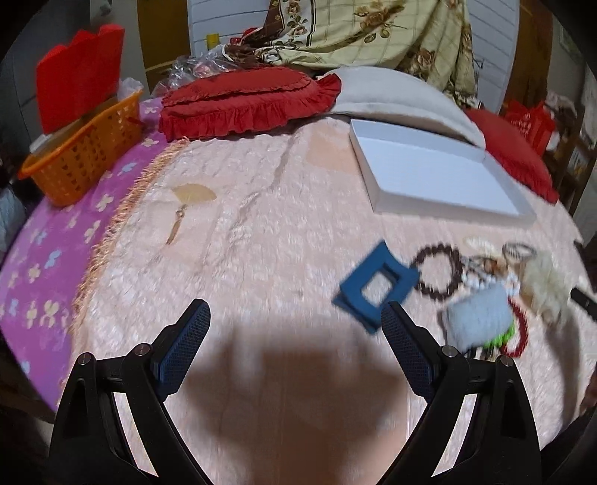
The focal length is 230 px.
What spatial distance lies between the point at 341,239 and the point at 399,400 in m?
0.159

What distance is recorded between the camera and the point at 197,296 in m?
0.184

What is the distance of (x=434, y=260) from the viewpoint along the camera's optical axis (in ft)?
0.696

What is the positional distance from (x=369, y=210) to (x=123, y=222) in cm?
31.2

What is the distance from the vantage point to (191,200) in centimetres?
26.2

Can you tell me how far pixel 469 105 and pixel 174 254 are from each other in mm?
1278

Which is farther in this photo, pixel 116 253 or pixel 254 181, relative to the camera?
pixel 254 181

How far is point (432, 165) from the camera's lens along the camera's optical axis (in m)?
0.332

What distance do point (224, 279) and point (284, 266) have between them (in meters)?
0.055

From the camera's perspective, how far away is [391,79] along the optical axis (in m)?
0.391

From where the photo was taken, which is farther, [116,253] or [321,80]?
[321,80]

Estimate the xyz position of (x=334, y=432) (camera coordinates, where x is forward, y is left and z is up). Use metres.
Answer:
(0.118, -0.027, -0.131)

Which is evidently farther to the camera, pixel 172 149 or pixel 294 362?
pixel 172 149

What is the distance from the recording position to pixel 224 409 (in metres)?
0.127

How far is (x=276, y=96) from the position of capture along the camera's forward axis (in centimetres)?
34.0

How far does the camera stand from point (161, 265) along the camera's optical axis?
0.202 meters

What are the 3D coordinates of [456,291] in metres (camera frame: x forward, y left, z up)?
(0.188, -0.162, -0.047)

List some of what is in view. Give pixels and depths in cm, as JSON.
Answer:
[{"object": "grey-white pillow", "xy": [396, 93], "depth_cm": 37.8}]
